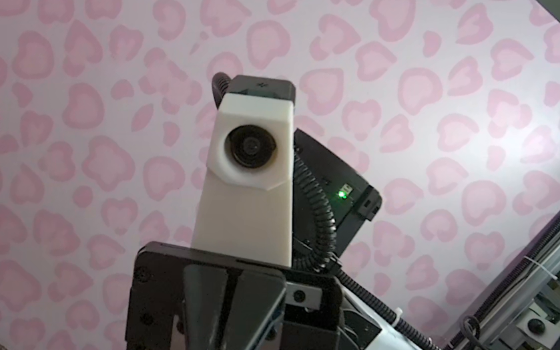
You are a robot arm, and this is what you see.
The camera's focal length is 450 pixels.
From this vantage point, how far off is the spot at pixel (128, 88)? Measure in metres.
0.700 m
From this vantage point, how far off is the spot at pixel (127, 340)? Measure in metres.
0.214 m
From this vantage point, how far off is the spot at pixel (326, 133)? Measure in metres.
0.772 m
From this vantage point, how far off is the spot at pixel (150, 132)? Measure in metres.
0.717 m
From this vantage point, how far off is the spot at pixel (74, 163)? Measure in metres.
0.699 m
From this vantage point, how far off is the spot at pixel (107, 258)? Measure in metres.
0.729 m
